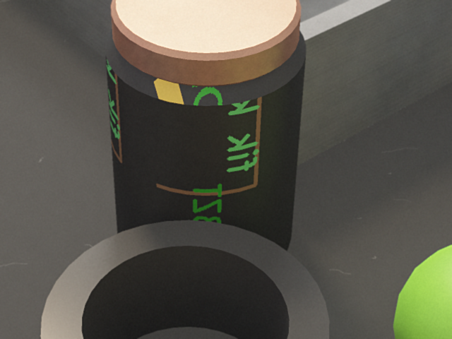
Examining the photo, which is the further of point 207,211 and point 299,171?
point 299,171

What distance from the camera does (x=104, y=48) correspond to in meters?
0.600

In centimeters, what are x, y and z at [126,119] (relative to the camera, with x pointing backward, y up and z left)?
(-41.9, 1.9, 3.9)

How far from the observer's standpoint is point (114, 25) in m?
0.406

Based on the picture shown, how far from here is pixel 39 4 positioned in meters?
0.642

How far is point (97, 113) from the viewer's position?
22.27 inches

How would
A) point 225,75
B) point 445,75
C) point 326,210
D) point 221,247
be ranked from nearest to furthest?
point 225,75 → point 221,247 → point 326,210 → point 445,75

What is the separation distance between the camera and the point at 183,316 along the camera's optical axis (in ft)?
1.476

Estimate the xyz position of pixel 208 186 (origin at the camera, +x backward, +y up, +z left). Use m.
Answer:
(-0.423, -0.007, 0.007)

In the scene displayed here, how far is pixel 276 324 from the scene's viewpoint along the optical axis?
41.9cm

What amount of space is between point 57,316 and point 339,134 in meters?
0.206

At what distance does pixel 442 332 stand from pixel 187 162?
0.377 feet

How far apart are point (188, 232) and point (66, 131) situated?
148 mm

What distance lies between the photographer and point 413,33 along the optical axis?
54.2cm

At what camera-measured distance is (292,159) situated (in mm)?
445

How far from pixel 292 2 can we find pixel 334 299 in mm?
134

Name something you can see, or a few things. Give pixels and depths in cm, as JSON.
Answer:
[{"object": "jar", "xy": [206, 112], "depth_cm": 39.9}]

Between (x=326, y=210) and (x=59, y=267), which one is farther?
(x=326, y=210)
